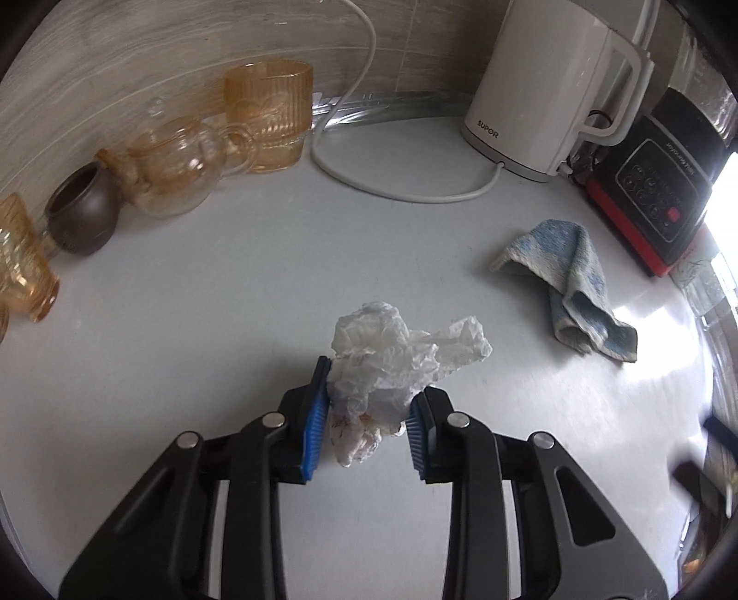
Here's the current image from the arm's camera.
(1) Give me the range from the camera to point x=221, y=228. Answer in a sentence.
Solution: It's roughly 7.1 inches from the lens.
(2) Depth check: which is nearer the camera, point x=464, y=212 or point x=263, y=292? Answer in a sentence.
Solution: That's point x=263, y=292.
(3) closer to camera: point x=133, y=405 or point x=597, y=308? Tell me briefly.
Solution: Point x=133, y=405, it seems.
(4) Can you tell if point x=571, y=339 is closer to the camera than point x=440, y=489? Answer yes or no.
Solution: no
